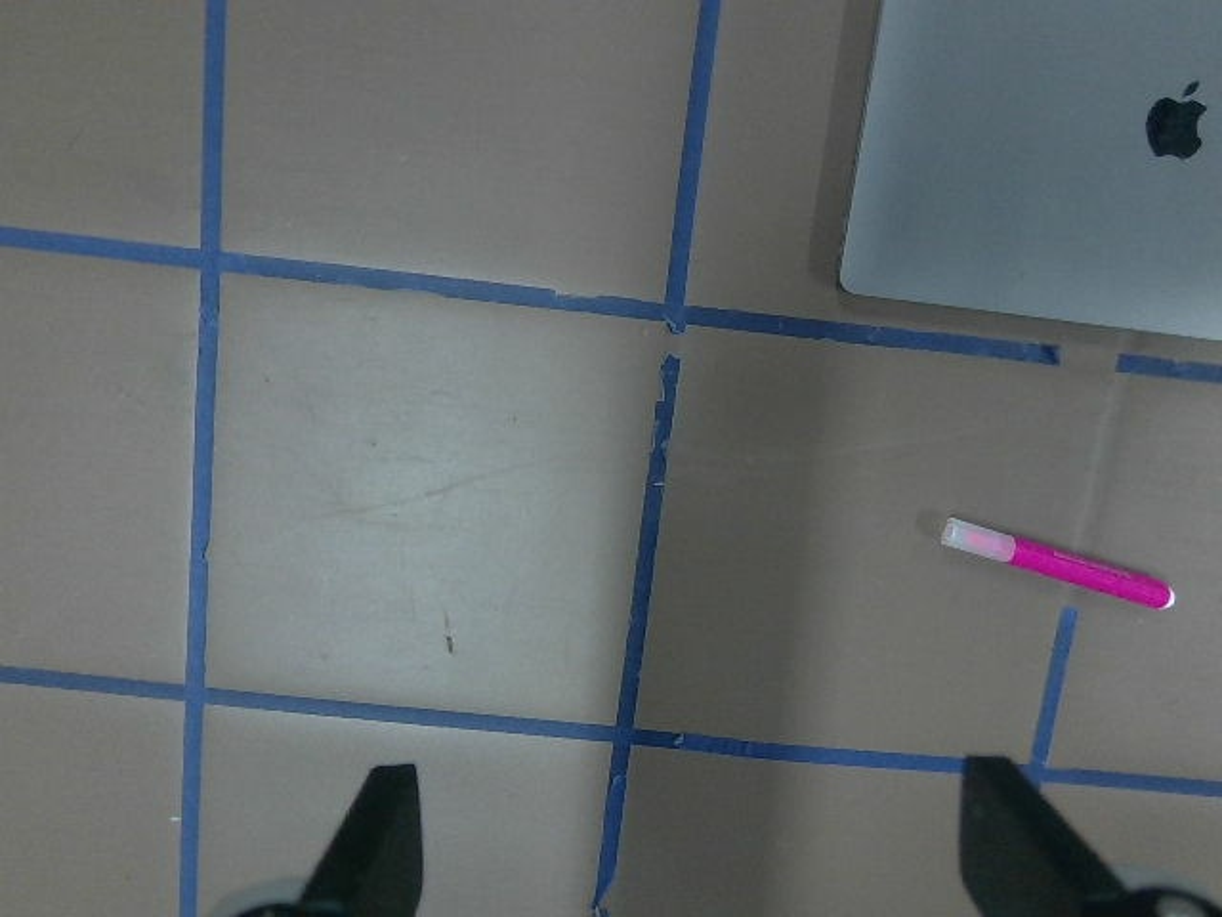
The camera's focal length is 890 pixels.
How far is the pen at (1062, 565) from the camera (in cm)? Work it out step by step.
Real size: about 13.8 cm
Edge pixels: (944, 530), (1174, 599)
Apparent size = sqrt((1174 - 944)^2 + (599 - 530)^2) = 240 px
Depth = focal length * real size / apparent size = 890 * 13.8 / 240 = 51.2 cm
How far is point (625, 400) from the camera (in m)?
0.473
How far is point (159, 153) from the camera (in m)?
0.445
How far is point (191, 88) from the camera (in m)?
0.440
